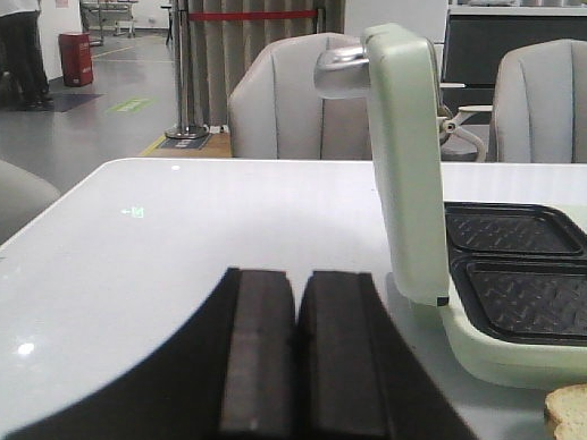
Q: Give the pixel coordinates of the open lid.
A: (407, 163)
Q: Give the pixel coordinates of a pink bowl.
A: There isn't a pink bowl in this view.
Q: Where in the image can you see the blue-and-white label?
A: This image doesn't seem to have a blue-and-white label in it.
